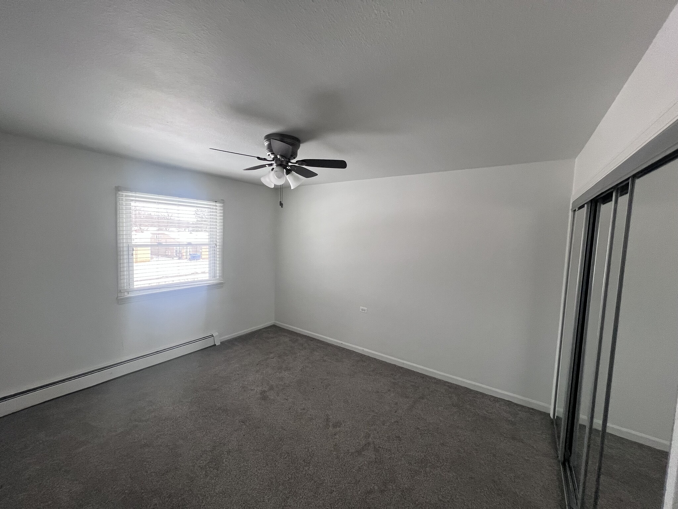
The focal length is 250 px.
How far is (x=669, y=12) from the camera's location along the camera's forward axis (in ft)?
2.65

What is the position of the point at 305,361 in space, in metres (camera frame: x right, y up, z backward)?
(-0.46, -1.43, -3.39)

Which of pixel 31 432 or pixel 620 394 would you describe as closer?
pixel 620 394

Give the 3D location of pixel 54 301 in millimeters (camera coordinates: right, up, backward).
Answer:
(-2813, -464, -2494)

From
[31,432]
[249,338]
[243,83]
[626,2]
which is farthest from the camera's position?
[249,338]

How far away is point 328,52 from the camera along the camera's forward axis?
1.10 metres

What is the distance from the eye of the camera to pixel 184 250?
11.3ft

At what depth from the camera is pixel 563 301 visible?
2336 millimetres

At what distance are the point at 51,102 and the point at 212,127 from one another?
36.4 inches

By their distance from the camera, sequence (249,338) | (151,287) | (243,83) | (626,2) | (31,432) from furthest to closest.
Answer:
1. (249,338)
2. (151,287)
3. (31,432)
4. (243,83)
5. (626,2)

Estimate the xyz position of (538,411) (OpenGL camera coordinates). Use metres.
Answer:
(1.98, -1.56, -2.50)

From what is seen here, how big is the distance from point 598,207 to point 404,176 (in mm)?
1932

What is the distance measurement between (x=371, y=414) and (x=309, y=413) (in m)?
0.59

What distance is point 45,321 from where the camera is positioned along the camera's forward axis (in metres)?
2.46

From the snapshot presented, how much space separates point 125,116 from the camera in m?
1.80

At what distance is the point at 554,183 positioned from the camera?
2.38m

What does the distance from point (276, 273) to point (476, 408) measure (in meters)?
3.52

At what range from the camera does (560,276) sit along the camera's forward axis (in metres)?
2.38

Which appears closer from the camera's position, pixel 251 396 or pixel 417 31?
pixel 417 31

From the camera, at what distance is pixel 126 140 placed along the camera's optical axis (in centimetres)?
229

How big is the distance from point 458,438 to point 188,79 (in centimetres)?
315

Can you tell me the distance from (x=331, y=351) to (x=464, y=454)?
2.06m

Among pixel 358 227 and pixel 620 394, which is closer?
pixel 620 394
